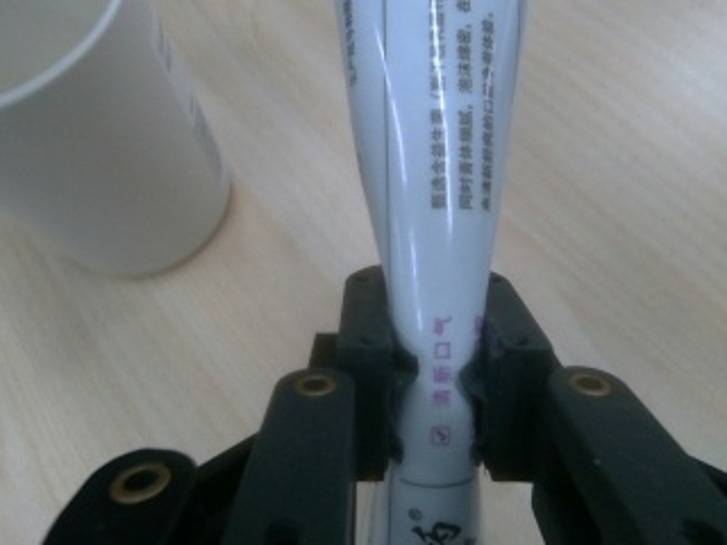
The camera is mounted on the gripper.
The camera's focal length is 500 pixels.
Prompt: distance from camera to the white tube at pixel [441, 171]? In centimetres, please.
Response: That's 7.8 centimetres.

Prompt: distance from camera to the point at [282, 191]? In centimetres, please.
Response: That's 20.4 centimetres.

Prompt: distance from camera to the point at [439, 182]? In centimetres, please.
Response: That's 7.9 centimetres.

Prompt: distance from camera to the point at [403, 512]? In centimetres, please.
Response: That's 7.6 centimetres.

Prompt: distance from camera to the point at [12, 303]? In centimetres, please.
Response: That's 19.1 centimetres.

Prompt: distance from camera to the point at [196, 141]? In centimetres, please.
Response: That's 16.3 centimetres.

